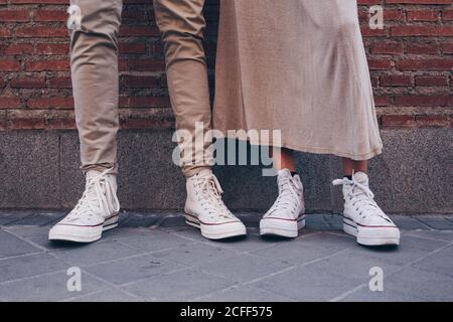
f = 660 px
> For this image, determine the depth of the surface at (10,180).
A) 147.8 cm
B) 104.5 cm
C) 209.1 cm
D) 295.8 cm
C) 209.1 cm
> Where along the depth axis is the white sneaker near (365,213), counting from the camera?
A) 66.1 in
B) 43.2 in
A) 66.1 in
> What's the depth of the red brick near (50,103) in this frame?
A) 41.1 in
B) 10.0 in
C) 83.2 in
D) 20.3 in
C) 83.2 in
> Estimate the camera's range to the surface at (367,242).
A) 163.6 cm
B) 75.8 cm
A) 163.6 cm
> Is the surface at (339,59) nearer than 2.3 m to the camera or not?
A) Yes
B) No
A) Yes
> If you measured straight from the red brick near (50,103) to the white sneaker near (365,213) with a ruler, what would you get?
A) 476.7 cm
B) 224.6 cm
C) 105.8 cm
C) 105.8 cm
